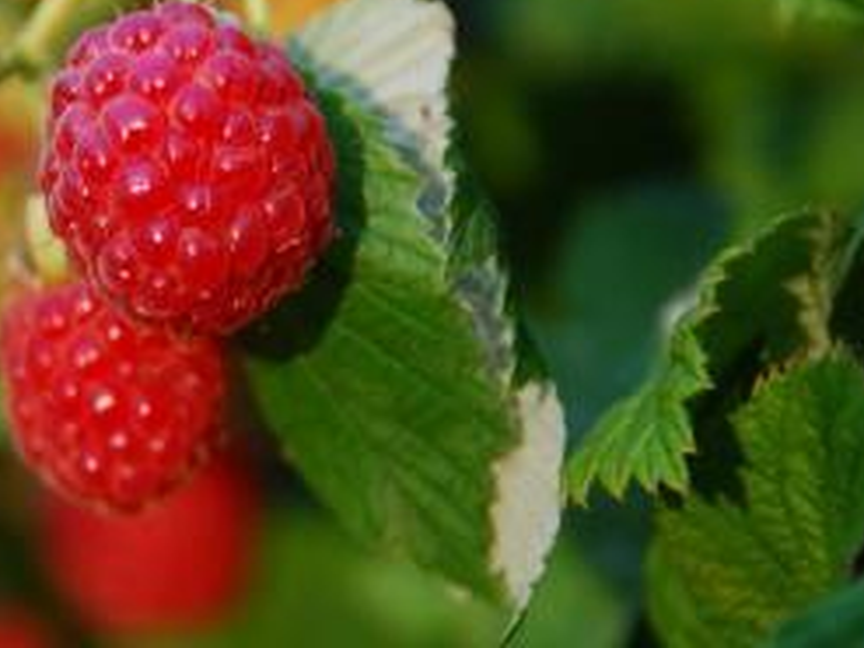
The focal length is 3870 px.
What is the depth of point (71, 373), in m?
0.255
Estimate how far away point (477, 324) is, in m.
0.243
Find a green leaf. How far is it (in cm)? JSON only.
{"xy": [407, 324], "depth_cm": 24.4}
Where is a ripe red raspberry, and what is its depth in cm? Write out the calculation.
Position in the image: (187, 169)
Edge pixels: (131, 15), (243, 324)
Apparent span = sqrt((243 - 131)^2 + (324 - 15)^2) = 329 px
True span ≈ 2.0 cm
Depth = focal length * true span / apparent span = 3870 * 2.0 / 329 = 23.5 cm
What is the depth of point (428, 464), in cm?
25.1
